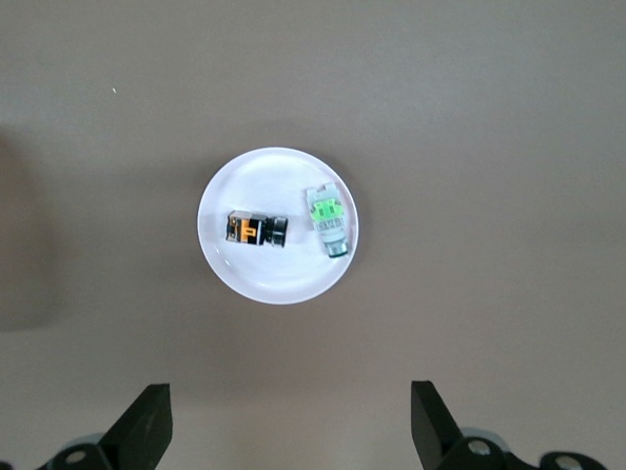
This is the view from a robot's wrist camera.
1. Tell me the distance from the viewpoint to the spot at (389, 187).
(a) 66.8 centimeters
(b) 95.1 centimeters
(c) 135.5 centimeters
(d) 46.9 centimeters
d
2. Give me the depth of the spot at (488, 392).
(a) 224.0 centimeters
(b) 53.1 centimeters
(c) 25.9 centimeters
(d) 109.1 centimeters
b
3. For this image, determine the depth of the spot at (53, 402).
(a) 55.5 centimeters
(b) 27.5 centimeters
a
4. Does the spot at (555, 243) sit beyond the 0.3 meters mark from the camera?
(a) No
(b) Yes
b
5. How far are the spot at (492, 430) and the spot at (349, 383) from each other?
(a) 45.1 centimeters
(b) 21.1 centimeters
b
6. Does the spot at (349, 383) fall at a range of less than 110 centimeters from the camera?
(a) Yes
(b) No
a
